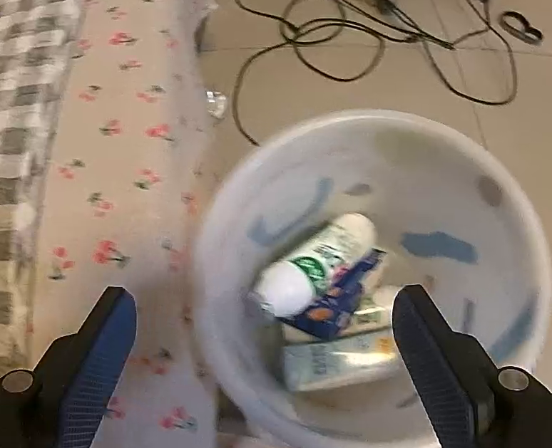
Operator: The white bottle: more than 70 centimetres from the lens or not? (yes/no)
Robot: no
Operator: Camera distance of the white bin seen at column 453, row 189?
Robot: 25.5 centimetres
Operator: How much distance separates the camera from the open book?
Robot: I can't see the open book here.
